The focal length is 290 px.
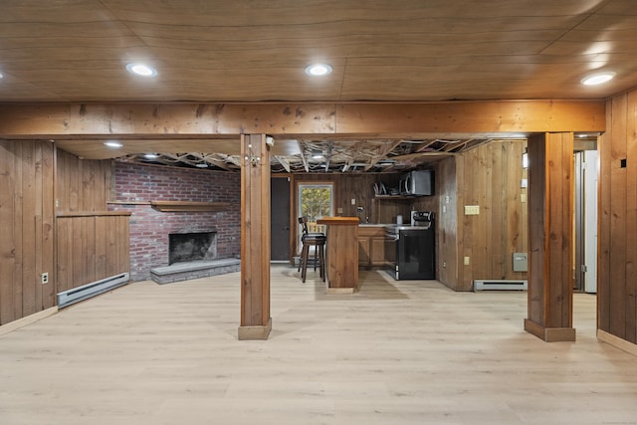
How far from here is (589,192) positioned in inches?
161

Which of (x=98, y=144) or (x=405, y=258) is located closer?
(x=98, y=144)

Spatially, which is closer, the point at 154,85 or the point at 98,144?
the point at 154,85

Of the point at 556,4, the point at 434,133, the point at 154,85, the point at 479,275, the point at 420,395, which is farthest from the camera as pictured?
the point at 479,275

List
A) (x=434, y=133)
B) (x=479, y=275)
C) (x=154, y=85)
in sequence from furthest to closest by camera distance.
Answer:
(x=479, y=275) → (x=434, y=133) → (x=154, y=85)

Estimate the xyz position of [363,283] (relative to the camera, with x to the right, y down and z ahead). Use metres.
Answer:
(0.74, 1.15, 4.80)

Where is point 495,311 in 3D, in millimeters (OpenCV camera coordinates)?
(2063, 1151, 3432)

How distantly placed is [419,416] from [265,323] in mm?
1468

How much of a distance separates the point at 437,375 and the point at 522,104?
2.36m

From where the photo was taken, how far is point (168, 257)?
17.7ft

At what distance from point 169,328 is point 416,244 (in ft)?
12.7

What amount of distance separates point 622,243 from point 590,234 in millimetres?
2051

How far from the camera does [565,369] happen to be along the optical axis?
7.04 ft

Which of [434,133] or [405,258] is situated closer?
[434,133]

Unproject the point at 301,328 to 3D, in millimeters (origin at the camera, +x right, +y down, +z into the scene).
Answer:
(-172, 1149, 2900)

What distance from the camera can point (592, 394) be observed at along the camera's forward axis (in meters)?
1.86

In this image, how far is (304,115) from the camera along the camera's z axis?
2.63m

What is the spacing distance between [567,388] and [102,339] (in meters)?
3.66

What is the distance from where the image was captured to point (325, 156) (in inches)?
198

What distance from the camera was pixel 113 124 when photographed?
8.49 ft

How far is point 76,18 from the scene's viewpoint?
1462 millimetres

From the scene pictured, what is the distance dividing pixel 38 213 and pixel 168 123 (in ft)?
6.24

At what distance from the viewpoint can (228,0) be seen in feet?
4.44
